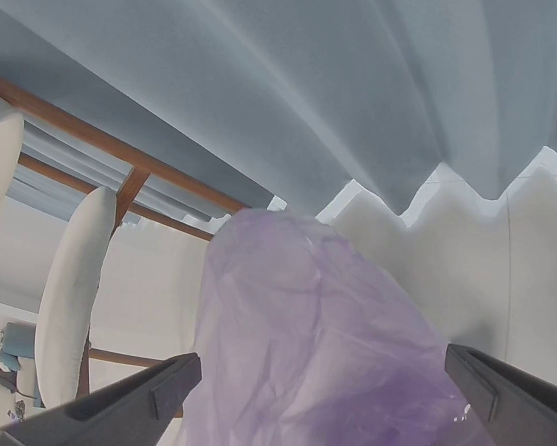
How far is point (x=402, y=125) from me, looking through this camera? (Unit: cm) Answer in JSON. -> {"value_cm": 33.1}
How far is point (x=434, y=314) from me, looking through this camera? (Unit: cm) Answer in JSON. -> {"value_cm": 39.7}
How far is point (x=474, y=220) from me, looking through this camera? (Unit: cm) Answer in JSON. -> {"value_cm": 40.1}
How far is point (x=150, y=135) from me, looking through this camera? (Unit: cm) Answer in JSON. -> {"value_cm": 49.3}
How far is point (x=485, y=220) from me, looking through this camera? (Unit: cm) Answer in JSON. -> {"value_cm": 38.6}
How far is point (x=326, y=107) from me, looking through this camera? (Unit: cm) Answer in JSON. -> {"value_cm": 27.3}
